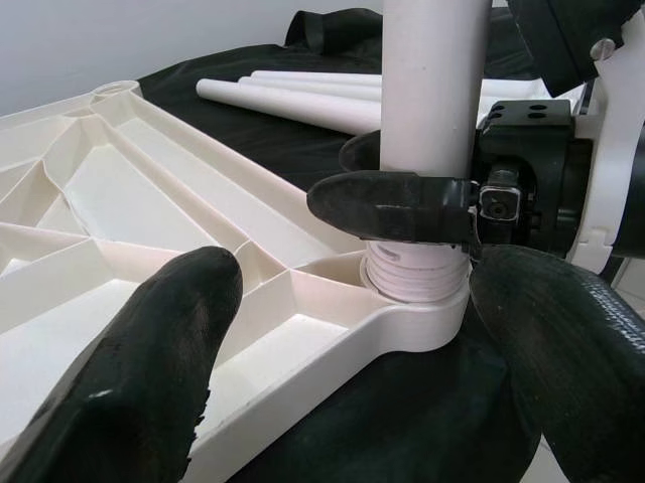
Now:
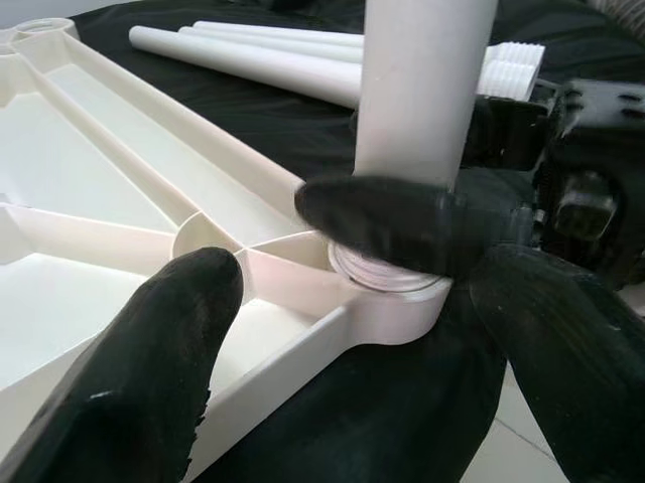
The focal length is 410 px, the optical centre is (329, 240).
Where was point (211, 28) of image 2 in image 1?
[266, 77]
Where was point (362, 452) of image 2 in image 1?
[392, 462]
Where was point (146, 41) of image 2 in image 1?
[210, 92]
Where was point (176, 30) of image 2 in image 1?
[236, 80]
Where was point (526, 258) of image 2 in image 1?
on the gripper
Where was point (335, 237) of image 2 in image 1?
moved
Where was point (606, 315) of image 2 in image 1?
on the gripper
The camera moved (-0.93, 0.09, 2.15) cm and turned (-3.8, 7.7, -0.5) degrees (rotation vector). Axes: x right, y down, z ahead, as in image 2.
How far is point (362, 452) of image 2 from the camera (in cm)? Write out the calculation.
In image 1: (392, 462)
Lens distortion: small
With the camera's turn undone = (392, 462) rotated by (3.8, -7.7, 0.5) degrees = (334, 426)
Shift in x = 334 - 362 = -28 px
Pixels from centre = 334 - 329 = 5 px
Depth = (focal length * move right - pixels from centre * move ahead) / shift = (410 * (-0.93) - 5 * 2.15) / (-28) = (-381.3 - 10.75) / (-28) = -392.05 / (-28) = 14.0 cm
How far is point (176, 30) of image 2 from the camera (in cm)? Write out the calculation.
In image 1: (236, 80)
Lens distortion: small
With the camera's turn undone = (236, 80) rotated by (3.8, -7.7, 0.5) degrees = (174, 39)
Shift in y = 39 - 30 = 9 px, too small to triangulate
Estimated depth: about 46.7 cm
